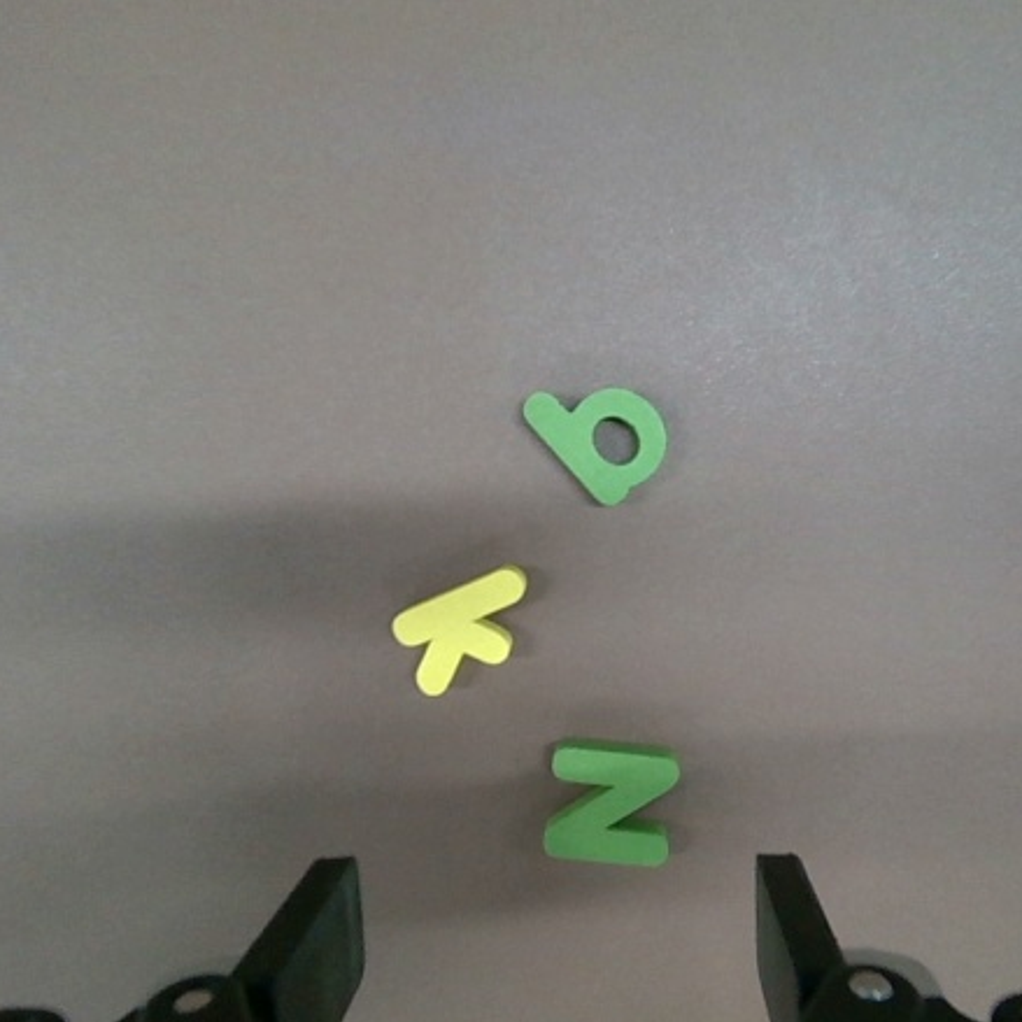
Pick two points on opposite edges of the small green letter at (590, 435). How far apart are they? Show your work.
True size ≈ 2.3 cm
Opposite edges: (561, 462), (636, 395)
Size in the image = sqrt((636 - 561)^2 + (462 - 395)^2) = 101 px
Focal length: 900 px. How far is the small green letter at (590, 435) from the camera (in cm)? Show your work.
Depth = focal length * true size / size in the image = 900 * 2.3 / 101 = 20.5 cm
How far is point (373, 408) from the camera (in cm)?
21.4
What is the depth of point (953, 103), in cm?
20.7
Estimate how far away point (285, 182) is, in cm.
20.6
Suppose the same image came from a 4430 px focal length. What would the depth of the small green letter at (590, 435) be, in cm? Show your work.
Depth = focal length * true size / size in the image = 4430 * 2.3 / 101 = 100.9 cm
